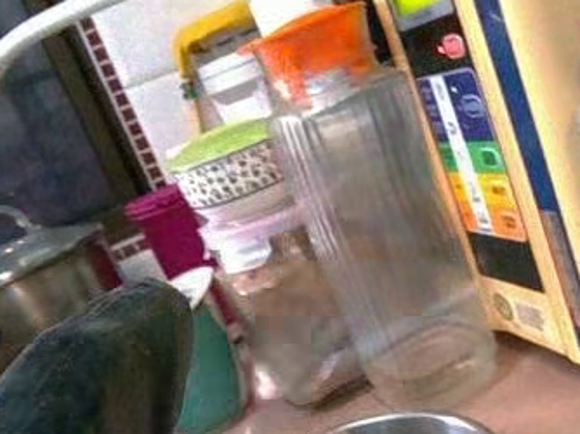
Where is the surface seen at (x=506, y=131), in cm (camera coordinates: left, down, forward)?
(-11.0, -4.4, 35.1)

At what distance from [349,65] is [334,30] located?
21 mm

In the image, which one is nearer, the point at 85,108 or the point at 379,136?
the point at 379,136

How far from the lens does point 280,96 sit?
16.78 inches

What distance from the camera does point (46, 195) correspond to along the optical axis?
1000mm

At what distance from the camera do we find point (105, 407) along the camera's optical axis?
7.0 centimetres

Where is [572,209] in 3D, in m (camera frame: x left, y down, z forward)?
(-0.137, -0.004, 0.328)

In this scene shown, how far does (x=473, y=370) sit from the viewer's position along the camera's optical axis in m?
0.42

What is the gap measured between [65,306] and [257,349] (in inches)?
11.83

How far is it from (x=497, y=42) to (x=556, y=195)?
7.9 cm

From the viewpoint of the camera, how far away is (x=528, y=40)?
313 millimetres

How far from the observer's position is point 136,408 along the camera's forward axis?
7.8 centimetres

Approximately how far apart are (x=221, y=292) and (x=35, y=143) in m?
0.56

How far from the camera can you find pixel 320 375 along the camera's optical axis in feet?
1.58

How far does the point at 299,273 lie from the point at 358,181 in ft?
0.30

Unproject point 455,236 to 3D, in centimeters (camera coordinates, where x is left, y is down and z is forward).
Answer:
(-10.3, 1.3, 42.5)

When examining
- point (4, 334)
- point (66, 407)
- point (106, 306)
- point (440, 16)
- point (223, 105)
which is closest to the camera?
point (66, 407)

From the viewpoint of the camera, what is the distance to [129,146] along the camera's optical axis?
947mm

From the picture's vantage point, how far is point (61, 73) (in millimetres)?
929

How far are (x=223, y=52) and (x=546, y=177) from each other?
585mm

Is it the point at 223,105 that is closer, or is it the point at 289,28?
the point at 289,28

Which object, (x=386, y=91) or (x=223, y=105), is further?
(x=223, y=105)

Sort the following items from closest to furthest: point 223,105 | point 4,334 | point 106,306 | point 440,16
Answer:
point 106,306 → point 440,16 → point 4,334 → point 223,105
